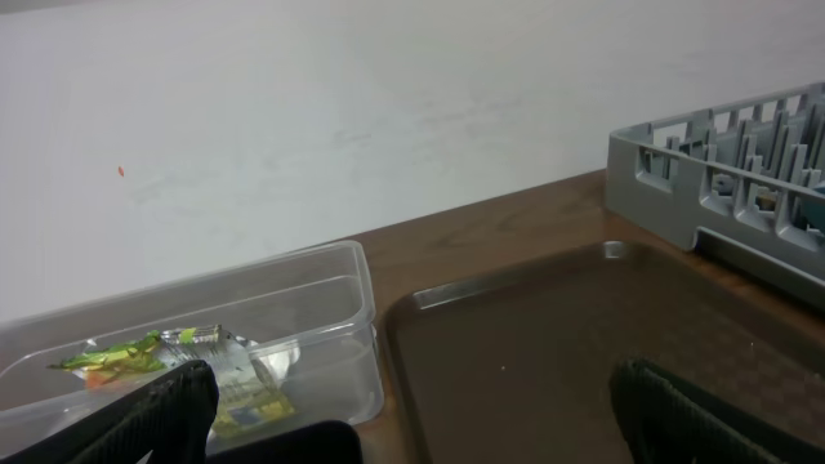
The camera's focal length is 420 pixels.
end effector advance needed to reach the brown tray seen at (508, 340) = 21.8 cm
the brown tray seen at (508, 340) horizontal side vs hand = right
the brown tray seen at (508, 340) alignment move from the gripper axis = right: 8.2 cm, down: 17.5 cm
